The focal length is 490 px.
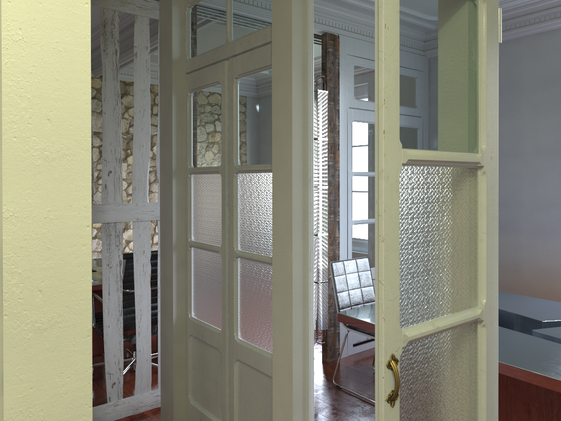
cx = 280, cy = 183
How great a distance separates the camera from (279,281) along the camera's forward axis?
6.75ft

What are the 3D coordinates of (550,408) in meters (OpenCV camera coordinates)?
(1.44, 1.21, 2.60)

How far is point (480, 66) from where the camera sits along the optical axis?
1.37m

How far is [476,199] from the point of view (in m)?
1.36

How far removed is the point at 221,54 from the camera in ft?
8.44

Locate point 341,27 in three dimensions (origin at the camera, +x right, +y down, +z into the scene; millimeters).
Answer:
(529, -1348, 4203)

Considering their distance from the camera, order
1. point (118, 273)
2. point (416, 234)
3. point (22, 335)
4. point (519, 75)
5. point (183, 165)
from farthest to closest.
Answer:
point (519, 75), point (118, 273), point (183, 165), point (416, 234), point (22, 335)

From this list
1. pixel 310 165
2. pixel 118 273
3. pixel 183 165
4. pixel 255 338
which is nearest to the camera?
pixel 310 165

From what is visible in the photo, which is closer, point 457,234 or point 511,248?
point 457,234

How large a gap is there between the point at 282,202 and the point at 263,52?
0.74 m

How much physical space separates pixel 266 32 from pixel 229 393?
1850 mm

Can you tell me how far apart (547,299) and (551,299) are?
34 millimetres

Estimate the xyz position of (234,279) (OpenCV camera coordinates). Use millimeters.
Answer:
(-235, 494, 2488)

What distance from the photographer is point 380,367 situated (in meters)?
1.10

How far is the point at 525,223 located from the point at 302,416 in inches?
120

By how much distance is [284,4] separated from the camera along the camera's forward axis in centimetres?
202

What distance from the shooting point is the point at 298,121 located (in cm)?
200

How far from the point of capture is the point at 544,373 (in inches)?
87.1

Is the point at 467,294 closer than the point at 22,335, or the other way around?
the point at 22,335

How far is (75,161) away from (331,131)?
359 centimetres

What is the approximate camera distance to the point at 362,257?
391 cm

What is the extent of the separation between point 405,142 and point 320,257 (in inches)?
116

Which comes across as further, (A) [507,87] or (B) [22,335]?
(A) [507,87]
